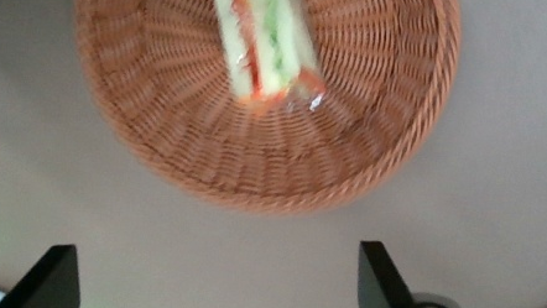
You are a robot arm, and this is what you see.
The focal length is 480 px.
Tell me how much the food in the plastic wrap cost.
The photo doesn't show a price, so I can't tell what it cost.
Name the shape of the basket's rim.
round or oval
Estimate the straight-line distance from the gripper tips to the wrapped sandwich located at 260,9. Reply in plain English.
The distance separating the wrapped sandwich located at 260,9 from the fingertips is 7.1 inches.
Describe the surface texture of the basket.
woven, like wicker
